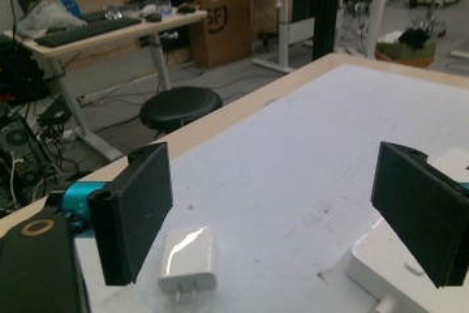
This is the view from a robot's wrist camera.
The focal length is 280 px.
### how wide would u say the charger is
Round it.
0.04 meters

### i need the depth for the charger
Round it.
0.24 meters

